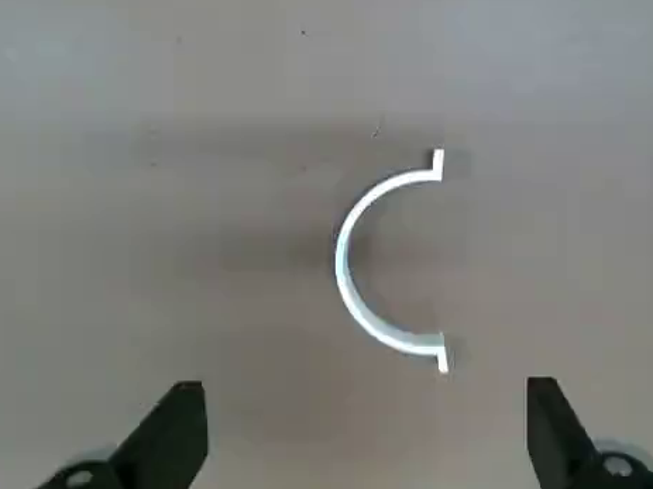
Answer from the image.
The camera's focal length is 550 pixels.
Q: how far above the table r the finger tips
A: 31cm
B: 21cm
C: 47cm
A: A
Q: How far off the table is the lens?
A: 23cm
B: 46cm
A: B
